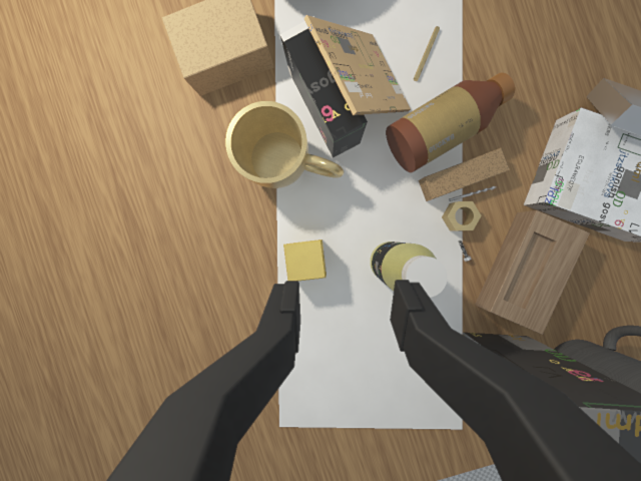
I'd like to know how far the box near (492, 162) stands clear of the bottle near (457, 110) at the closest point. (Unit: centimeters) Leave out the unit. 1.1
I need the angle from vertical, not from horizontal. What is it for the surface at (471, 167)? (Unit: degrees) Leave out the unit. 90
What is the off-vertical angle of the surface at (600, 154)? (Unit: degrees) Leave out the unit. 90
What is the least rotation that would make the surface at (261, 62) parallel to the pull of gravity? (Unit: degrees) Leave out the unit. 0
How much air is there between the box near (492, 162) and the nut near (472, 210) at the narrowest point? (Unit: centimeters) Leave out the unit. 1.1
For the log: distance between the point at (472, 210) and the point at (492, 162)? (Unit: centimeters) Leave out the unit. 5.5
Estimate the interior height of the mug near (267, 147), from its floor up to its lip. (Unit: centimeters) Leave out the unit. 5.6
